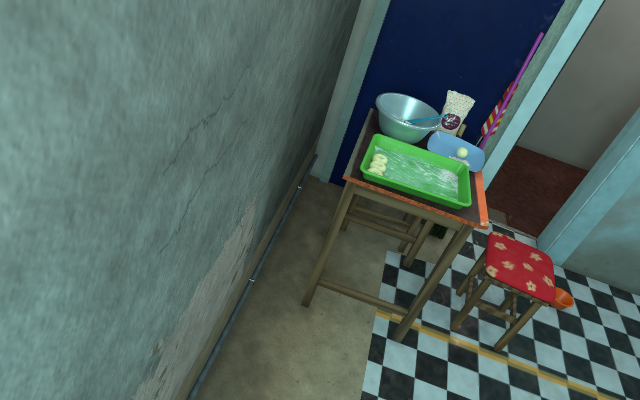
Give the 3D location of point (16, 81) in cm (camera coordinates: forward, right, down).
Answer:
(31.5, -21.2, -8.3)

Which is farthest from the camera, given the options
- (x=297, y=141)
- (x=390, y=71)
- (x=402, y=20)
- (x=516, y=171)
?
(x=516, y=171)

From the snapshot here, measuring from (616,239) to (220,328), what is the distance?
7.818 feet

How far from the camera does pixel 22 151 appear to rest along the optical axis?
345 mm

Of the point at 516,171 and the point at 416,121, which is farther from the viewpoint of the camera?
the point at 516,171

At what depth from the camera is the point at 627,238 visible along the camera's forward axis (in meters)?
2.670

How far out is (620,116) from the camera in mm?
3800

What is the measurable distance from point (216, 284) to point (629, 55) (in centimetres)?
378.4

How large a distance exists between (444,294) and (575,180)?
2245 millimetres

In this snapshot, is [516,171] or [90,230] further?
[516,171]

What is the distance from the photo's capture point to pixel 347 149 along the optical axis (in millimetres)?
2770

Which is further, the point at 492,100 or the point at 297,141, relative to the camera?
the point at 492,100

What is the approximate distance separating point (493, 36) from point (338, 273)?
1.409 m

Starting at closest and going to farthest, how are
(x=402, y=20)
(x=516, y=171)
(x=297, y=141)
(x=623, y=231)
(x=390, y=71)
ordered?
(x=297, y=141)
(x=402, y=20)
(x=390, y=71)
(x=623, y=231)
(x=516, y=171)

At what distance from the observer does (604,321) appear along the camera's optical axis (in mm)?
2587

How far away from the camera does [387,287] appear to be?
2350 millimetres

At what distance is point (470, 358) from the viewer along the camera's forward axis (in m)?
2.135

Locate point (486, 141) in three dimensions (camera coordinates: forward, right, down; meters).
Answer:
(2.439, 0.899, -0.316)

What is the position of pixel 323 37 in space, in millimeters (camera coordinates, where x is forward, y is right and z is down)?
(1539, 12, -553)

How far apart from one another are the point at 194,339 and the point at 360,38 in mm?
1768

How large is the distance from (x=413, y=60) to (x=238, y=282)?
4.875 feet

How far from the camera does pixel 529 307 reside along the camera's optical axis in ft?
6.628

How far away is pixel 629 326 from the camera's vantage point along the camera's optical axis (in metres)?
2.610
